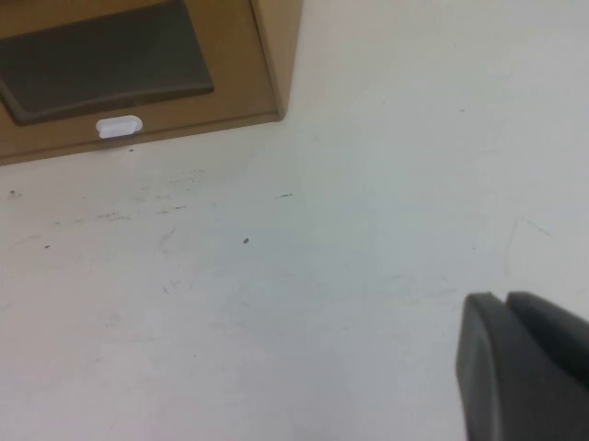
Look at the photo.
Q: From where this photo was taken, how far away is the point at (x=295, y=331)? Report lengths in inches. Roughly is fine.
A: About 11 inches from the camera.
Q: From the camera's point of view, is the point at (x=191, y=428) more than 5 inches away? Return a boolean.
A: true
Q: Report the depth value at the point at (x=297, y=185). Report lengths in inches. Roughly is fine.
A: It's 15 inches away.
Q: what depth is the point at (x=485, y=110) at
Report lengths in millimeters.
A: Looks like 393 millimeters.
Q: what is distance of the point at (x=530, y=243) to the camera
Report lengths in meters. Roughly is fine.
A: 0.29 meters from the camera.
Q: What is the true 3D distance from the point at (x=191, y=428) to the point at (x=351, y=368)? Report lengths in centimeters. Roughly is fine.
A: About 8 centimeters apart.
